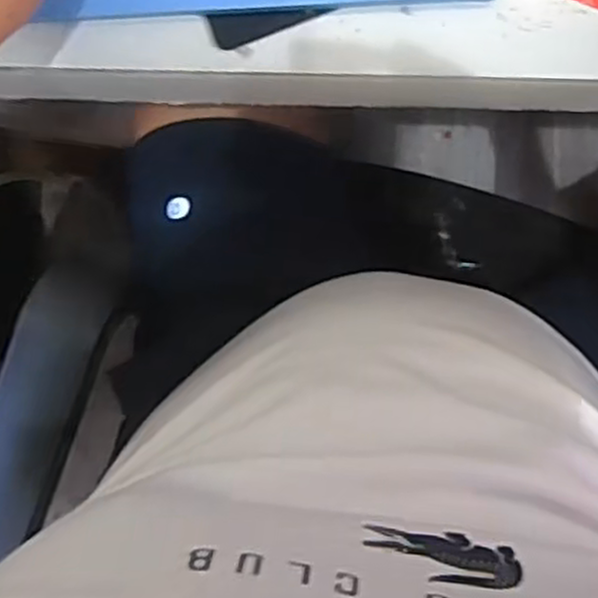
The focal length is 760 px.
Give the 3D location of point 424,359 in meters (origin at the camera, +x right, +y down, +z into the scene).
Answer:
(0.061, 0.026, 0.373)

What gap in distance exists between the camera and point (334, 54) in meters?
0.36

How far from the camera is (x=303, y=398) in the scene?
34.6cm

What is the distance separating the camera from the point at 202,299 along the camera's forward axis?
2.042ft

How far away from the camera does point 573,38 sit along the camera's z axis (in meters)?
0.34

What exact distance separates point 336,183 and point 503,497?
40.9 centimetres

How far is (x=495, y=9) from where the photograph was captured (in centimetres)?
34.3

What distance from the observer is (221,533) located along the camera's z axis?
0.26 m

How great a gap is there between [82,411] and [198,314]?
12.2cm

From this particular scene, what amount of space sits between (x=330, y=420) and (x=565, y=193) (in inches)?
33.96

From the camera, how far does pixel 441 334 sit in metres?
0.40

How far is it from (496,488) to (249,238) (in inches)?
14.68

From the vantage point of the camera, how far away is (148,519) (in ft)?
0.91

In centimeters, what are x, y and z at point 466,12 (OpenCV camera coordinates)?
(8.1, -14.0, 34.6)

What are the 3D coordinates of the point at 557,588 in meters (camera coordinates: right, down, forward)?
(0.084, 0.090, 0.262)

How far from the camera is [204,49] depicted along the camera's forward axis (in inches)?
14.47
